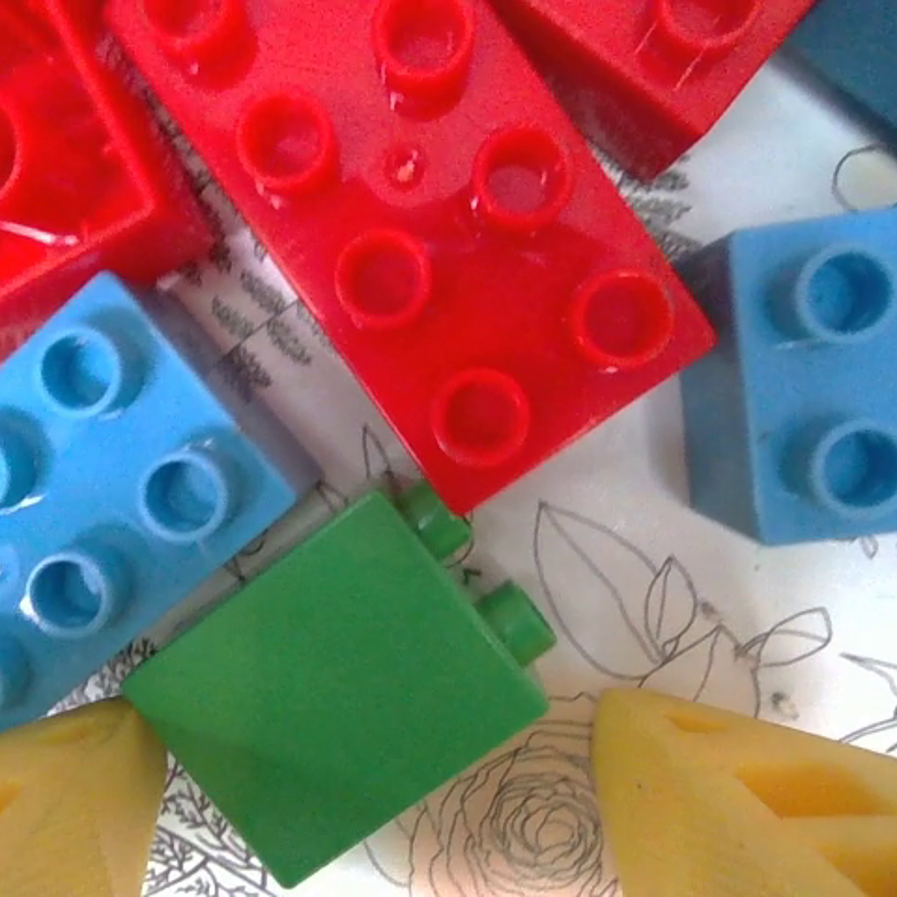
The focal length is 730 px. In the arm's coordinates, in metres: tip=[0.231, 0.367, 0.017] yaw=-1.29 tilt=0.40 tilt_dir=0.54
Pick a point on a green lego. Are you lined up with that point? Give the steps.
Green lego: at (339, 697)
Where the gripper would land: (379, 725)
Error right in the image ≈ -0.003 m
Error up in the image ≈ 0.007 m
Image right, in the arm's axes = (cos(yaw), sin(yaw)) = (cos(-1.29), sin(-1.29)) = (0.277, -0.961)
Image up, in the arm's axes = (-sin(yaw), cos(yaw)) = (0.961, 0.277)
Move = error right · image right + error up · image up = -0.003 · (0.277, -0.961) + 0.007 · (0.961, 0.277) = (0.006, 0.005) m
Goal = tip + move = (0.231, 0.367) + (0.006, 0.005) = (0.237, 0.372) m
Length of the move = √(0.006² + 0.005²) = 0.008 m
Lined up (within 0.02 m)? 0.008 < 0.02, so yes
